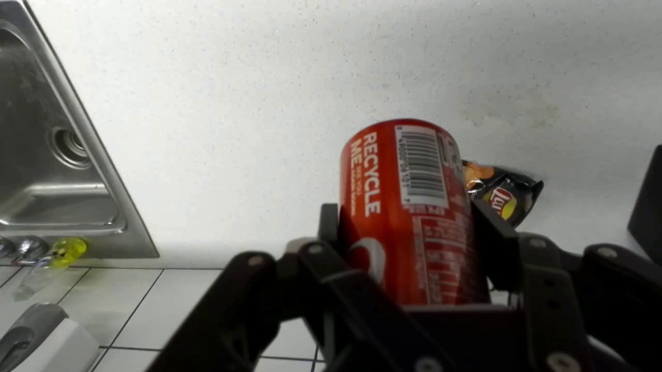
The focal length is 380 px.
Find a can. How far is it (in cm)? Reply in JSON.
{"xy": [403, 206], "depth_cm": 14.0}
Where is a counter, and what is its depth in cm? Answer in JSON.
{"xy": [232, 129], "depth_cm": 65.4}
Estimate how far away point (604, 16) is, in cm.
48.2
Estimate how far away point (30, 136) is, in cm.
88.6
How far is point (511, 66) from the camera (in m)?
0.53
